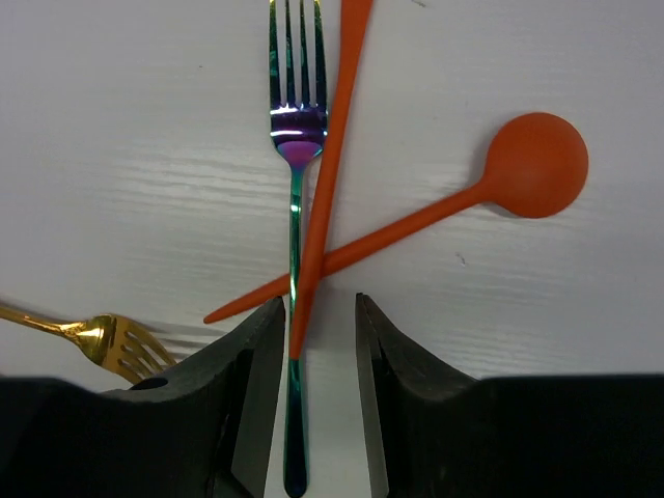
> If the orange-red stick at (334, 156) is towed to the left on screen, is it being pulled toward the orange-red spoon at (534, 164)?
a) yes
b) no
b
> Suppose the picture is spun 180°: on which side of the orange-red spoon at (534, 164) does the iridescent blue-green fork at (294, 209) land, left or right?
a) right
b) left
a
